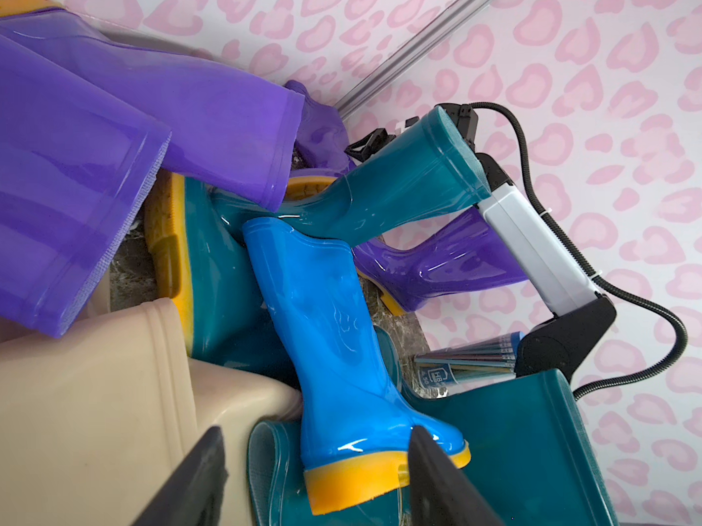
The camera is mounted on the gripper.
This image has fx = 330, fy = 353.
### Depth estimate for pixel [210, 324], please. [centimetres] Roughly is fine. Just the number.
30

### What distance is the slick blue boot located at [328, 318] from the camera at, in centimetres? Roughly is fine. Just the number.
35

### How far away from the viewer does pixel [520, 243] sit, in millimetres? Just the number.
472

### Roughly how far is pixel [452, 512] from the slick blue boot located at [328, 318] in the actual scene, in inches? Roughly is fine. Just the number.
11

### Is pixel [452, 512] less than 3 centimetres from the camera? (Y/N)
N

